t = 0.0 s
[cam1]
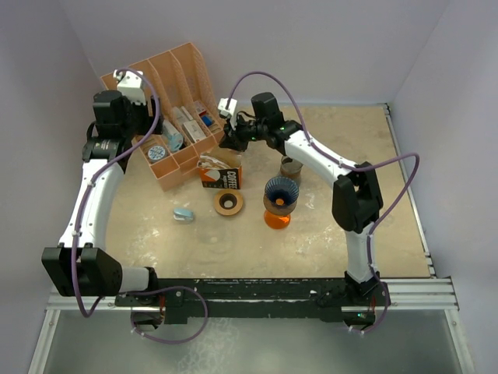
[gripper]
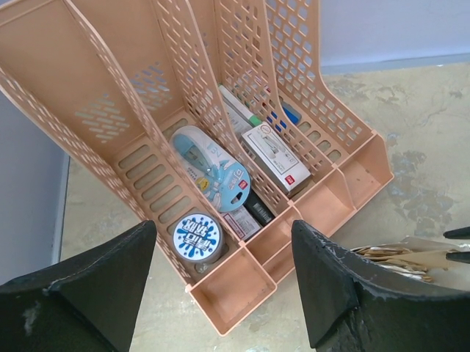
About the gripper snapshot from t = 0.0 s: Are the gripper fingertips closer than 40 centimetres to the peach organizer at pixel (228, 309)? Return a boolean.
True

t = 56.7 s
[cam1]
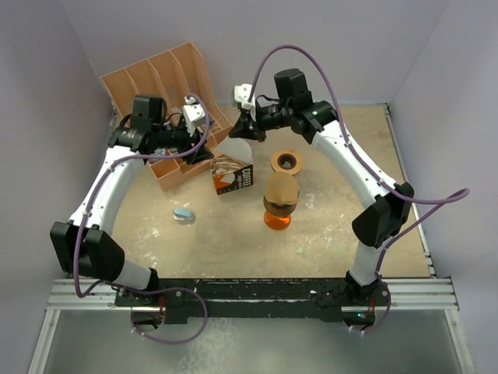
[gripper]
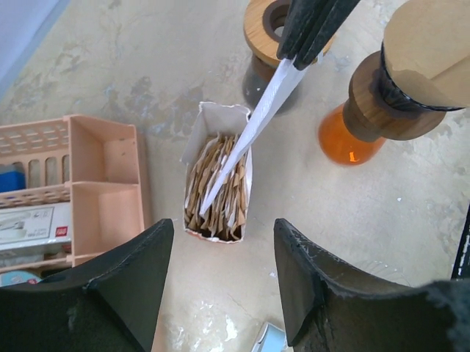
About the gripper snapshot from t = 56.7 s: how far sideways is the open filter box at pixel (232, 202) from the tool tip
Right 0.3 centimetres.

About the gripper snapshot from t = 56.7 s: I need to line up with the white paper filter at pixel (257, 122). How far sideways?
Right 1.7 centimetres.

